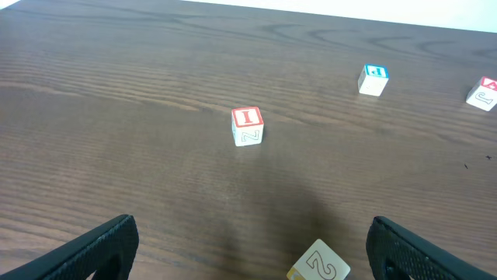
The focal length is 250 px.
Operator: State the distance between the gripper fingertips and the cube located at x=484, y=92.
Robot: The gap is 414 millimetres.
